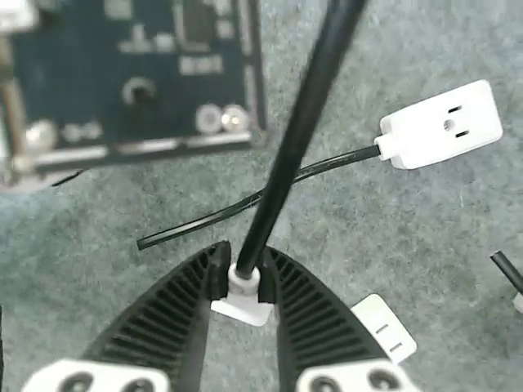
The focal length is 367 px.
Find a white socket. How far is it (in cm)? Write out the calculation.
Location: (441, 125)
Edges: (379, 150), (496, 107)
Span in pixels = sqrt((496 - 379)^2 + (150 - 107)^2) = 125 px
Physical span: about 5.7 cm
Depth = focal length * physical span / span in pixels = 367 * 5.7 / 125 = 16.7 cm
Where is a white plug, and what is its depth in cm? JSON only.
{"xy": [243, 308], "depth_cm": 12.5}
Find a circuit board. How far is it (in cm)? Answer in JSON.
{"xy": [139, 74], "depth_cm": 5.4}
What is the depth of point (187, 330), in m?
0.09
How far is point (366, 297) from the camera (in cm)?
20.1
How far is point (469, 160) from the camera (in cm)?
19.5
